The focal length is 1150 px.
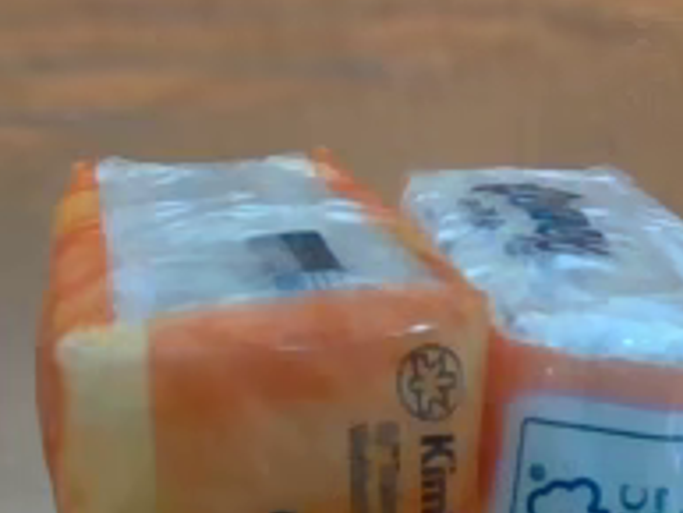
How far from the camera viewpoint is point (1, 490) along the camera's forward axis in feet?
1.238

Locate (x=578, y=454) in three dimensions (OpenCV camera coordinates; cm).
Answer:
(1.3, 1.1, 6.2)

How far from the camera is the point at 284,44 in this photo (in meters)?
0.379

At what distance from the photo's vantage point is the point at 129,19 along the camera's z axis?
37.3 cm

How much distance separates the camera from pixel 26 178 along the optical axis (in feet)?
1.222

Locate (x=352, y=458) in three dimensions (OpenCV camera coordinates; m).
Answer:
(0.001, 0.011, 0.062)

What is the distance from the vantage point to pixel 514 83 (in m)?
0.389

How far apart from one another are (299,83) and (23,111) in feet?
0.289

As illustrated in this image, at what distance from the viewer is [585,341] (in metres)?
0.062

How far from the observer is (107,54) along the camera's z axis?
373mm

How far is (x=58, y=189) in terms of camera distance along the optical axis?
37.4 centimetres

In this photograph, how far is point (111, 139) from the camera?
1.230 ft

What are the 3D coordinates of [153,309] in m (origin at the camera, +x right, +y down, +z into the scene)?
(-0.010, 0.003, 0.062)
